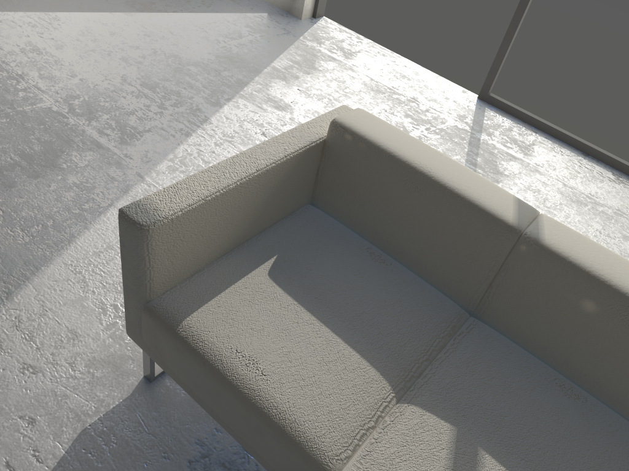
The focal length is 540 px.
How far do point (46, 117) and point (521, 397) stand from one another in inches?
82.7

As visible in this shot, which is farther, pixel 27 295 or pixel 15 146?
pixel 15 146

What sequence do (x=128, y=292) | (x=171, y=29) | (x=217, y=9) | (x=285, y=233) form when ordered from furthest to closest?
(x=217, y=9) → (x=171, y=29) → (x=285, y=233) → (x=128, y=292)

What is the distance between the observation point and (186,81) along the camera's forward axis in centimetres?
272

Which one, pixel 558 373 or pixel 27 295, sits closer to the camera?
pixel 558 373

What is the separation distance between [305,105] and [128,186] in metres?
1.08

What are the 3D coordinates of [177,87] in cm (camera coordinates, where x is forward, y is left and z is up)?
(267, 67, 73)

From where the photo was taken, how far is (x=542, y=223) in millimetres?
1280

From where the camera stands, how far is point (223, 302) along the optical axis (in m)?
1.28

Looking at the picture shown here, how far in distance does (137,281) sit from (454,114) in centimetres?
227

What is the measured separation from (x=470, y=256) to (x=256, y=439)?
66 centimetres

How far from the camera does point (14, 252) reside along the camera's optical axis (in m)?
1.74

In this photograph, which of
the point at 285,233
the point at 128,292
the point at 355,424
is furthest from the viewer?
the point at 285,233

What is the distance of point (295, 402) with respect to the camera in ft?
3.69

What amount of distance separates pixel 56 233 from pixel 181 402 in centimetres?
77

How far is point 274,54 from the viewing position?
314 cm

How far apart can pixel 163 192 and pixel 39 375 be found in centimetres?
68

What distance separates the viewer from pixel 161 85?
2.65 meters

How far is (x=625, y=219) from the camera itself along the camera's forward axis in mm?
2565

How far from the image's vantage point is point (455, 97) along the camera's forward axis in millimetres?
3176

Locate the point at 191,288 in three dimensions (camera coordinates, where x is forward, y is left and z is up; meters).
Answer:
(1.30, 0.29, -0.13)

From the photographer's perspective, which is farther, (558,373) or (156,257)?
(558,373)

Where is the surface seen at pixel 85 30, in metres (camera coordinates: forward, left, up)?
(2.91, 1.22, 1.09)
